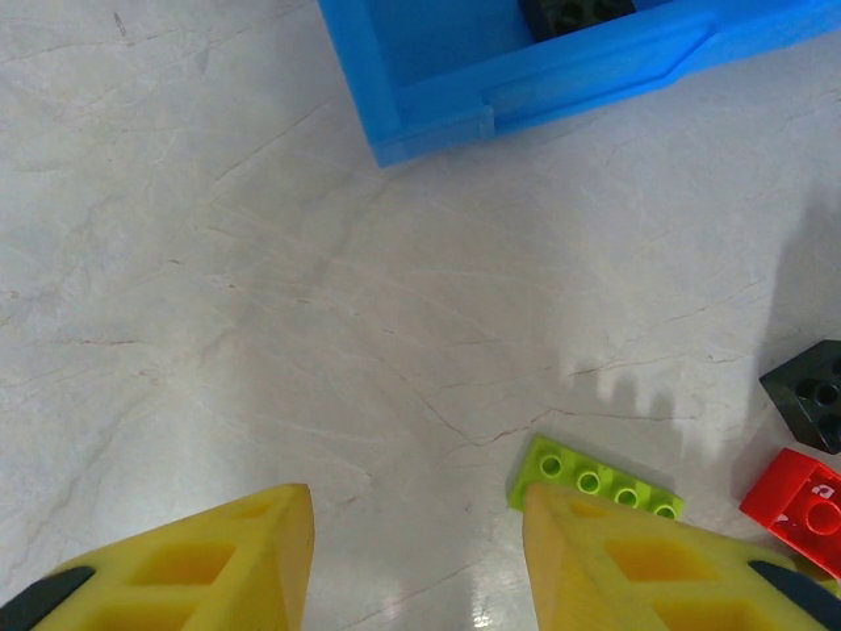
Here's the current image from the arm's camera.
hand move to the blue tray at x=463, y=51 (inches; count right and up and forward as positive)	[+1, +3, +7]
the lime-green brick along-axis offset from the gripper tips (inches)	4
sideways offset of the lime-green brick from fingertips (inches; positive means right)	+2
